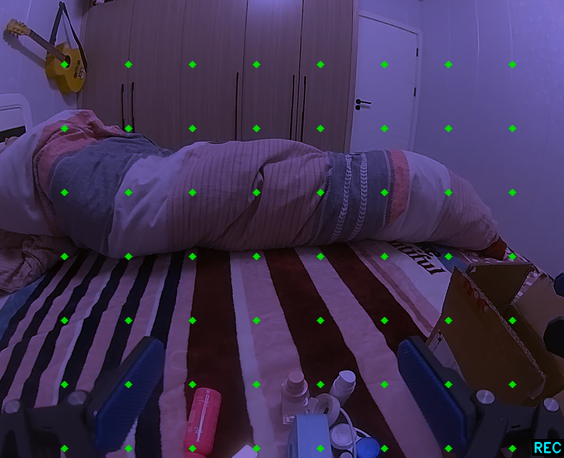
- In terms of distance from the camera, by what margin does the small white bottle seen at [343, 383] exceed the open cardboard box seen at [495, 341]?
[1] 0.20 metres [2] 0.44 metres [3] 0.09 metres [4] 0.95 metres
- [3]
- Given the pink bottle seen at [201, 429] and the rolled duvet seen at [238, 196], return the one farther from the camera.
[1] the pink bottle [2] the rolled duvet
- [2]
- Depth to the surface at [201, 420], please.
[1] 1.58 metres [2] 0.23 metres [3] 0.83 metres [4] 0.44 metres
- [2]
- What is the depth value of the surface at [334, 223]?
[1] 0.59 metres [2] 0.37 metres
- [1]
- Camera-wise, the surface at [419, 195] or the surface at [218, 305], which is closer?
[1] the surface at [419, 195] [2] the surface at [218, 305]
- [2]
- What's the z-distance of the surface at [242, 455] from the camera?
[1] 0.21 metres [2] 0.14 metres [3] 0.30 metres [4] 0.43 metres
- [1]
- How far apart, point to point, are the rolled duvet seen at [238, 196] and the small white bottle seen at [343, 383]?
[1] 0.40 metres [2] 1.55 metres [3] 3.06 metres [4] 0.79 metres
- [1]
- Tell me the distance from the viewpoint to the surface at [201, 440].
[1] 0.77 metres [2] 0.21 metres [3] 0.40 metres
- [2]
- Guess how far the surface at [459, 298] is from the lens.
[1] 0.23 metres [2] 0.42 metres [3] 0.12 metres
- [1]
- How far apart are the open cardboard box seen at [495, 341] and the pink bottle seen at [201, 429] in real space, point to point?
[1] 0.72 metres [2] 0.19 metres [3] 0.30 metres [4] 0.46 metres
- [3]
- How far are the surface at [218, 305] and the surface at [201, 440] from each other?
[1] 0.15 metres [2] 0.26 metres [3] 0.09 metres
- [2]
